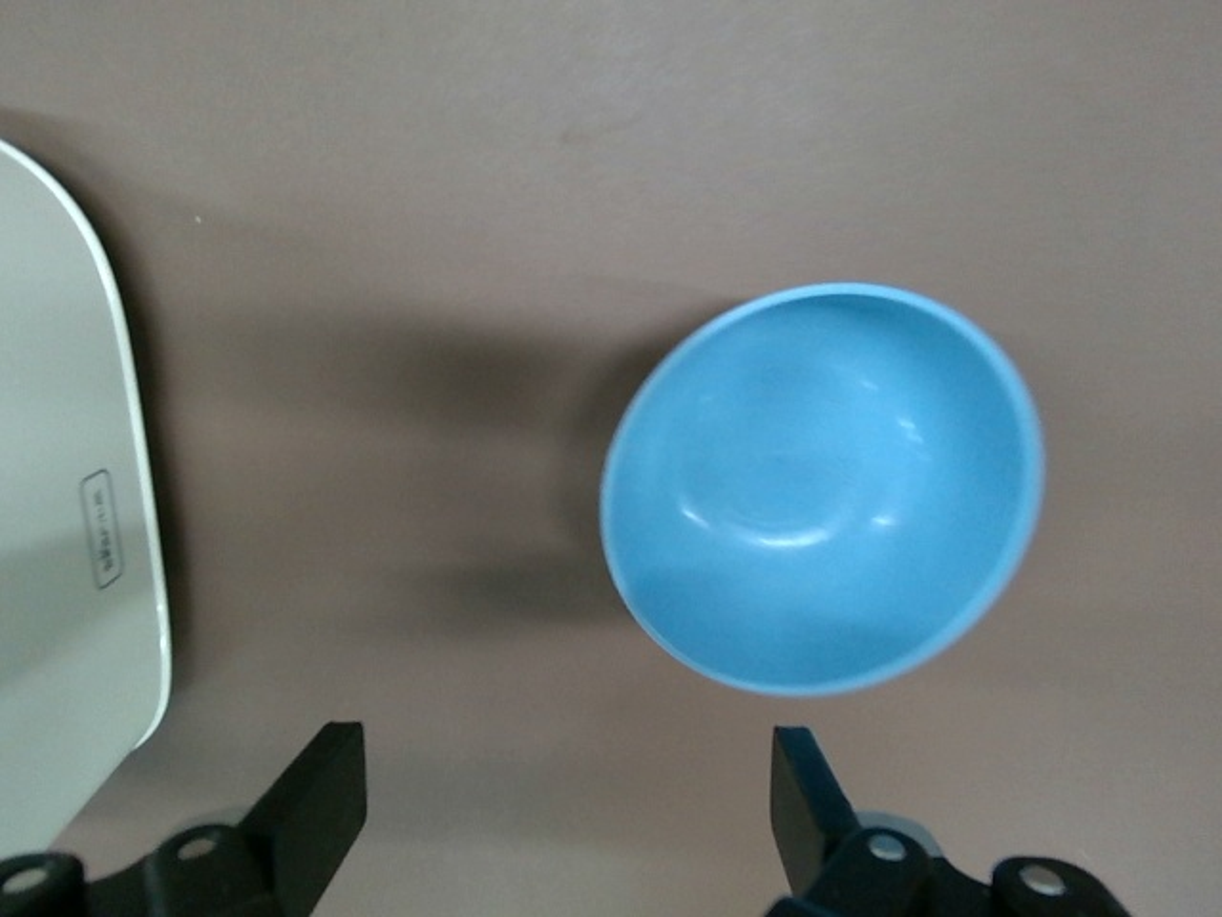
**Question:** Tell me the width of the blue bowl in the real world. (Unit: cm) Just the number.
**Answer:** 13.6

